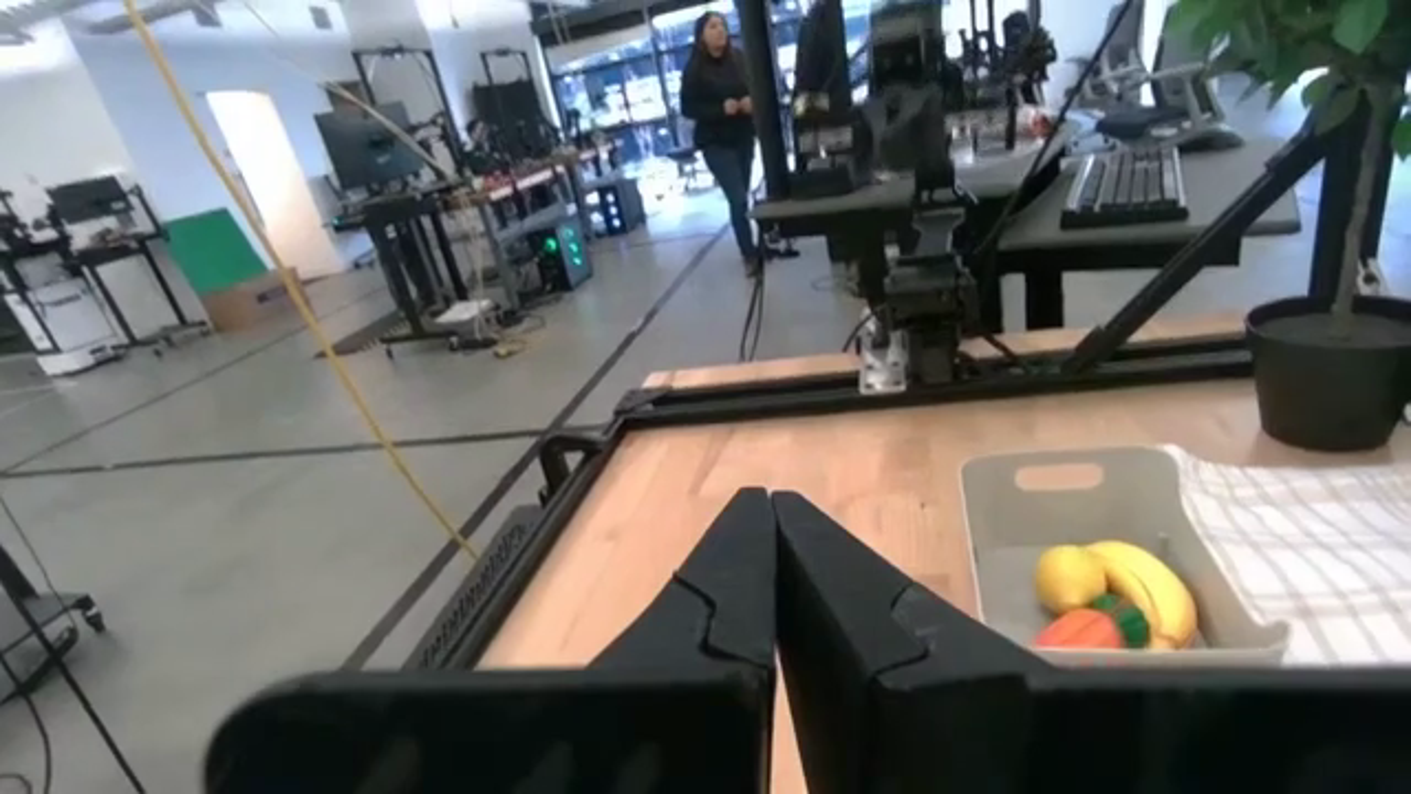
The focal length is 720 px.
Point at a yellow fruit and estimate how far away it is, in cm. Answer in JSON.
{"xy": [1070, 581], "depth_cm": 45.2}
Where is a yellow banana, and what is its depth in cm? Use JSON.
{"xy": [1143, 581], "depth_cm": 44.1}
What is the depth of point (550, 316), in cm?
519.2
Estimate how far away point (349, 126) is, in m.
4.460
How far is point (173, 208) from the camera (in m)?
6.031
